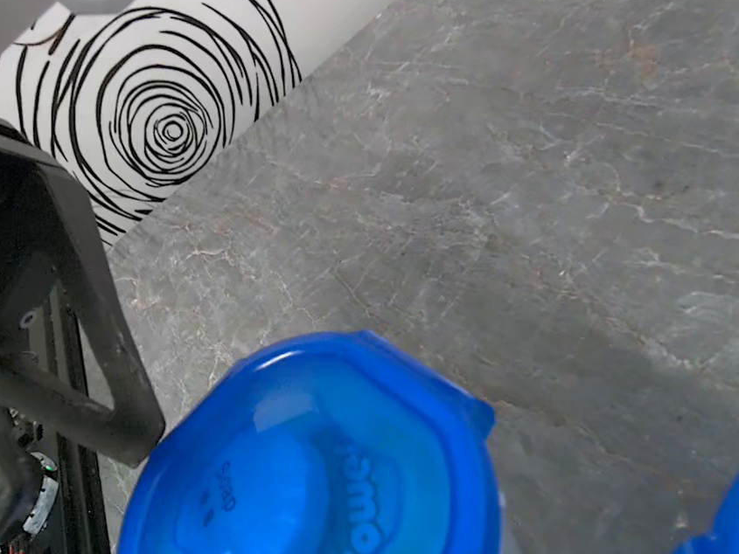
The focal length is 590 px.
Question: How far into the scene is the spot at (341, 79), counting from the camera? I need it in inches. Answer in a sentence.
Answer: The range from the camera to the spot at (341, 79) is 21.5 inches.

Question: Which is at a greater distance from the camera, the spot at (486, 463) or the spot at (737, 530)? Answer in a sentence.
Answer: Ranking the spot at (486, 463) and the spot at (737, 530) by depth, the farther comes out as the spot at (486, 463).

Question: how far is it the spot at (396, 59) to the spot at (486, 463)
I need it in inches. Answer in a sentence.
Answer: The real-world distance between the spot at (396, 59) and the spot at (486, 463) is approximately 17.9 inches.

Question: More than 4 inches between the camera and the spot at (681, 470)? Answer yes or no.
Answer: yes

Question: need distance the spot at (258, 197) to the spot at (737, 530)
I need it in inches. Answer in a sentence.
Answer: Taking depth into account, the spot at (258, 197) and the spot at (737, 530) are 17.1 inches apart.

